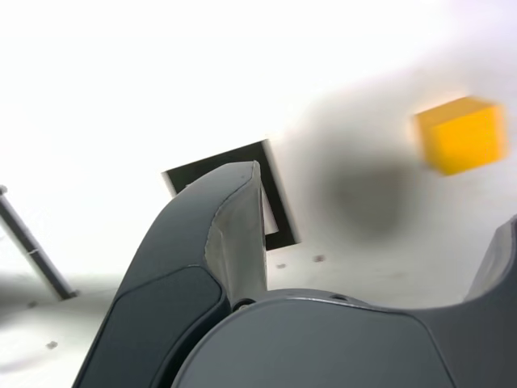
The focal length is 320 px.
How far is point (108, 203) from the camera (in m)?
0.305
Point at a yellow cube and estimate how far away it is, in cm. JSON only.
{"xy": [462, 131], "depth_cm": 21.2}
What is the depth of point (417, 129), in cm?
25.2
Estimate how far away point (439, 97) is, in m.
0.241
